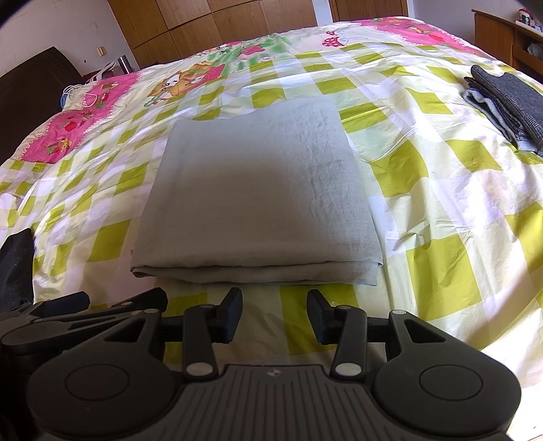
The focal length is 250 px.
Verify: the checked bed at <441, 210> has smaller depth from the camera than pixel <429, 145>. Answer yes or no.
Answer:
Yes.
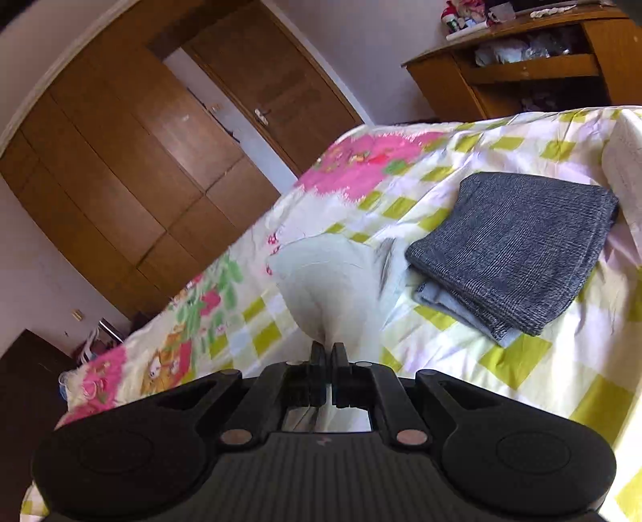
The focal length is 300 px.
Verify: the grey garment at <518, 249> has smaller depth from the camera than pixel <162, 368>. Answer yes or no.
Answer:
Yes.
